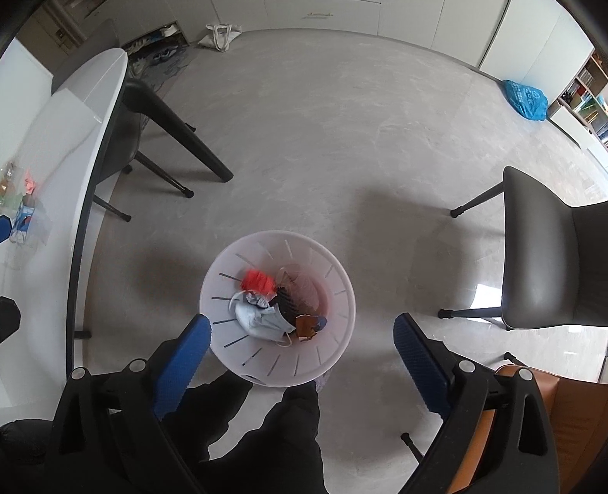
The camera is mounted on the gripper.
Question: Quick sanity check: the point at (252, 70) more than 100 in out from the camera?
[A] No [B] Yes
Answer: A

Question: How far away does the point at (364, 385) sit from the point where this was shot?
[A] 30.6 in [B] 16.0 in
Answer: A

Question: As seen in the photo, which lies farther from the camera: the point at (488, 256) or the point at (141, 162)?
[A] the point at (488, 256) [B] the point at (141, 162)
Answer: A

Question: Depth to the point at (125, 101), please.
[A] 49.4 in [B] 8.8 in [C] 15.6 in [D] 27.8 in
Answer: C

